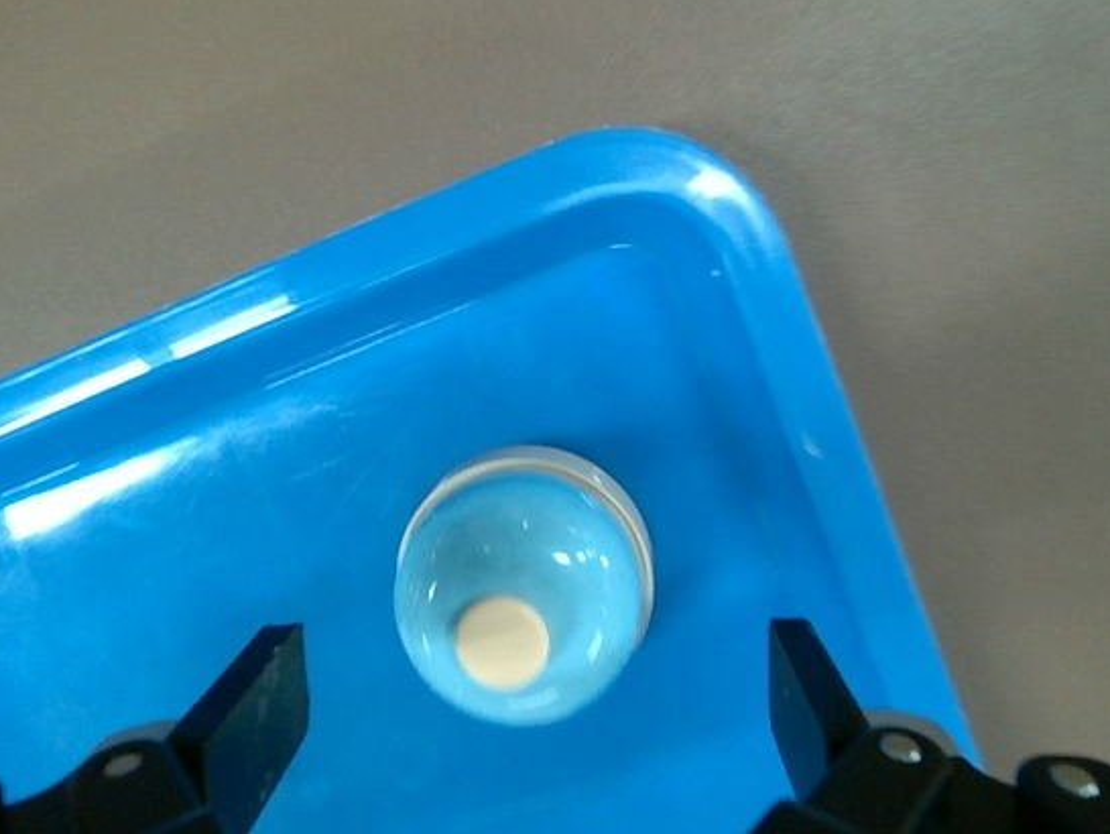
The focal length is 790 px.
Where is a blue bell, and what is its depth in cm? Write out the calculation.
Location: (523, 611)
Edge pixels: (524, 448), (524, 725)
Size in pixels = 725 − 448 = 277 px
Actual size ≈ 6.4 cm
Depth = focal length × actual size / size in pixels = 790 × 6.4 / 277 = 18.3 cm
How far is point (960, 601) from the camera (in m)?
0.206
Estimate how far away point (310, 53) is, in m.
0.199
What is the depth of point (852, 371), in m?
0.200
